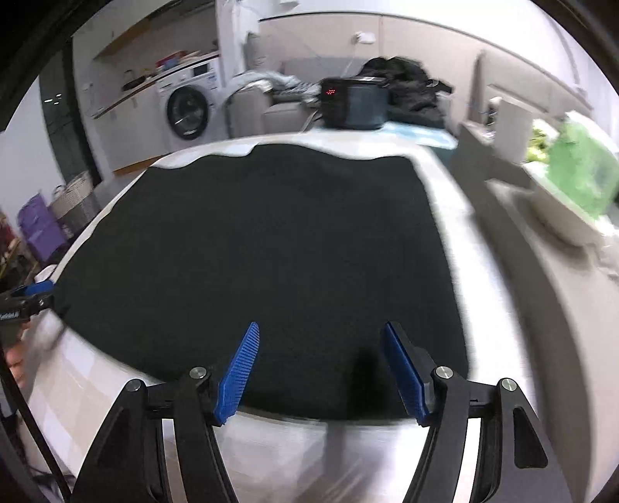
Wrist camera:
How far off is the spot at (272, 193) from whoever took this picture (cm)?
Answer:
28.5 cm
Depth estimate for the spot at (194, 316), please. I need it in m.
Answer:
0.165 m
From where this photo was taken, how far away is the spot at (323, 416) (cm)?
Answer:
12.1 cm
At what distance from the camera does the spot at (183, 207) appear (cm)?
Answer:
27.7 cm
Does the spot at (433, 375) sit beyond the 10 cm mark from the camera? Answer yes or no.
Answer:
no
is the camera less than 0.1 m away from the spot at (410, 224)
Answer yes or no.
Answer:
no
